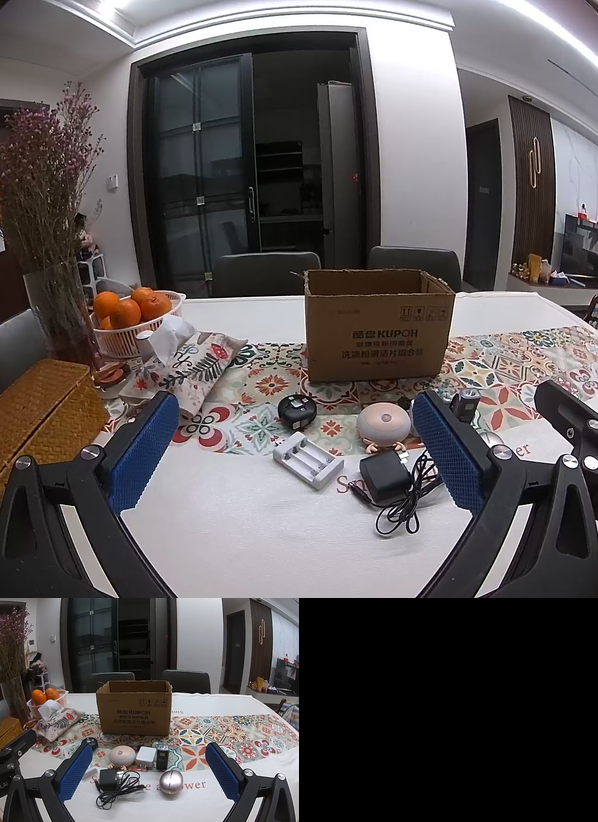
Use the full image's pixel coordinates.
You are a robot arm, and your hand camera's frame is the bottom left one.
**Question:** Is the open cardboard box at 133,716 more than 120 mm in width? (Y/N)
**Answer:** Y

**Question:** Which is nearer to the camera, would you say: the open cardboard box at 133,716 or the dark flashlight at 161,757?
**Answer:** That would be the dark flashlight.

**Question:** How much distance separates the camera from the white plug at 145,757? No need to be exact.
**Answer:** Roughly 328 mm from the viewpoint.

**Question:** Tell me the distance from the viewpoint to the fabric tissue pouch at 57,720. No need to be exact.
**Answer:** I'd say 422 mm.

